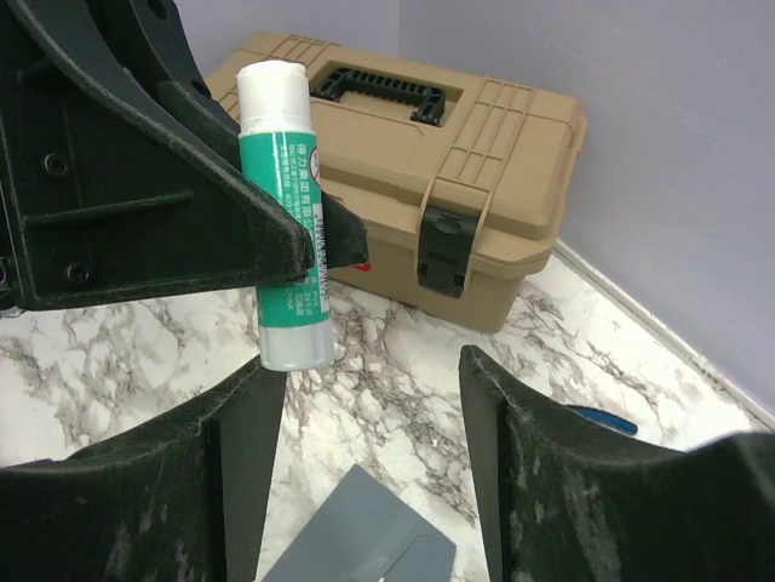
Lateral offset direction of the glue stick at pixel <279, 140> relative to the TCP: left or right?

Left

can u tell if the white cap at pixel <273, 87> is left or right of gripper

Left

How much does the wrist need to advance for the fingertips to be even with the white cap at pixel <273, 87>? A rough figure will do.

Roughly 0.03 m

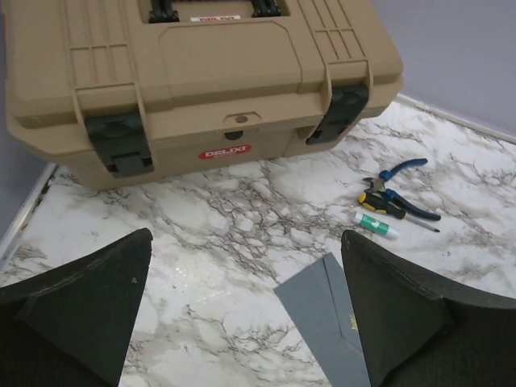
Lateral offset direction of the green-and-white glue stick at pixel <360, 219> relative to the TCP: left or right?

Right

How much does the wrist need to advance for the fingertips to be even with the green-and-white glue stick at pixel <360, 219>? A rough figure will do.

Roughly 0.23 m

